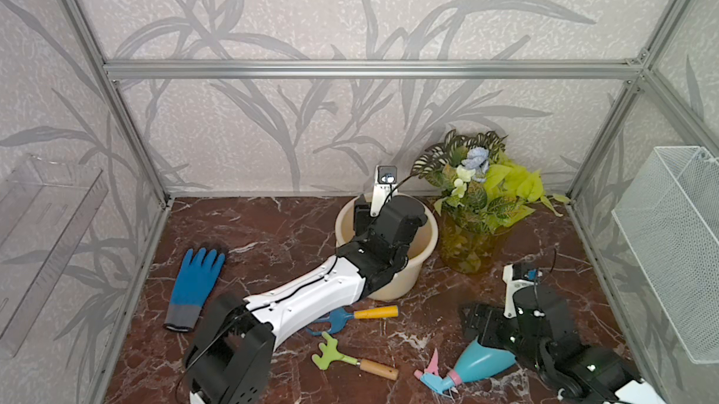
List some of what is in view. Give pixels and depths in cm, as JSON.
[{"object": "green rake wooden handle", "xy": [330, 352], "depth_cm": 92.9}, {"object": "green potted plant glass vase", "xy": [483, 193], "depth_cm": 93.8}, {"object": "blue gardening glove", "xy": [196, 277], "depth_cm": 104.5}]
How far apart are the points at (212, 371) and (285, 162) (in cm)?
76.6
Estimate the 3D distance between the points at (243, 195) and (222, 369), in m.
0.803
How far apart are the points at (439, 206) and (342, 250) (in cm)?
34.2
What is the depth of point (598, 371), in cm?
53.9
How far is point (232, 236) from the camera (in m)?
1.145
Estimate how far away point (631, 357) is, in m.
0.932
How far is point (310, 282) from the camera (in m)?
0.579
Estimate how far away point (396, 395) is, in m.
0.874
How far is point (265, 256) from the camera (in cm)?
110.2
